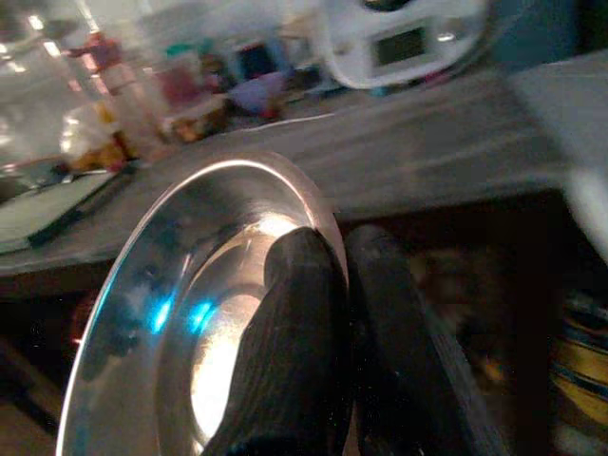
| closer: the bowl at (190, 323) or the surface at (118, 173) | the bowl at (190, 323) |
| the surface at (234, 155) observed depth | 14.0 centimeters |
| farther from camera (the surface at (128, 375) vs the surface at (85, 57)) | the surface at (85, 57) |
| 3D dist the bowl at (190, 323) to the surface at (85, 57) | 78.9 centimeters |
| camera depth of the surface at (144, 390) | 17.2 centimeters |
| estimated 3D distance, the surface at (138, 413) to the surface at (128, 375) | 1.7 centimeters |
